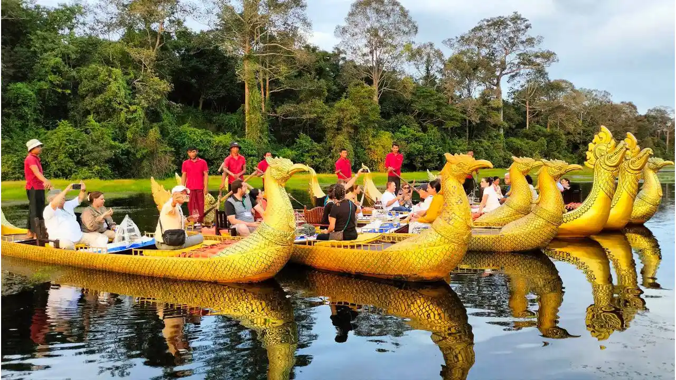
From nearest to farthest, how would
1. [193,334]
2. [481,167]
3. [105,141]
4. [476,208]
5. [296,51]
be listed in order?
[193,334], [481,167], [476,208], [105,141], [296,51]

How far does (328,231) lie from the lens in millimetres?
9609

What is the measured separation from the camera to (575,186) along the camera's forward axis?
3016cm

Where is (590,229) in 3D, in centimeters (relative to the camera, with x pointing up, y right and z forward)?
(-91, 579, 1253)

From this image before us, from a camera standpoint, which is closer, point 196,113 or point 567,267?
point 567,267

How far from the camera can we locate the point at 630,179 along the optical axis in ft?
43.6

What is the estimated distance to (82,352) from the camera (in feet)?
18.8

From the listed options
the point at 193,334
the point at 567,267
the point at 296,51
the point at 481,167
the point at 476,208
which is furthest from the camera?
the point at 296,51

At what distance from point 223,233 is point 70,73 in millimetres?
23980

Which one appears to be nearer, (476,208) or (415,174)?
(476,208)

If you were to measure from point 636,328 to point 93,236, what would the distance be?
28.7 feet

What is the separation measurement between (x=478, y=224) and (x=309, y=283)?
183 inches

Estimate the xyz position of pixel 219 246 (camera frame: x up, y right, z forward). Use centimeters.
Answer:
(-93, -196, 904)

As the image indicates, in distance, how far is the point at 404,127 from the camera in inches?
1636

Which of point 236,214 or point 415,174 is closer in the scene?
point 236,214

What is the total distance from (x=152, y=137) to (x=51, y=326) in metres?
24.9

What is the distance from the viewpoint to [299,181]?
3416 cm

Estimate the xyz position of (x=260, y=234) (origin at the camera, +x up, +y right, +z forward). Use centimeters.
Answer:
(-67, -116, 817)

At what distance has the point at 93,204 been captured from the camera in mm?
10211

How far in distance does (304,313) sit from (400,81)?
37.6 m

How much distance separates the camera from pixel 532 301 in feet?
24.9

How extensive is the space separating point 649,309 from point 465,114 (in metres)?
40.4

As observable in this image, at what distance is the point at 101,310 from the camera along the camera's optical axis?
7250mm
